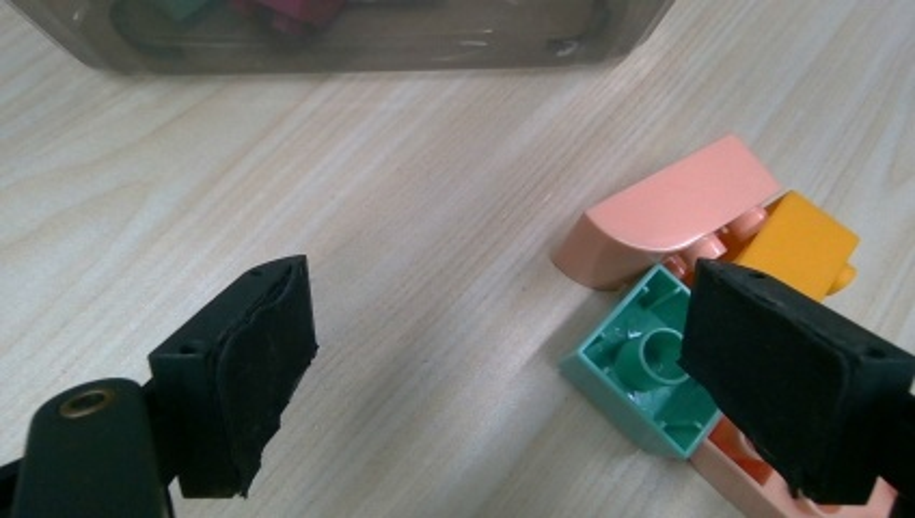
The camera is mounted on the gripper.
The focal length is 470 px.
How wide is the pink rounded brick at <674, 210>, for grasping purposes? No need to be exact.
1 inch
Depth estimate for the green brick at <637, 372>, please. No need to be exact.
4 inches
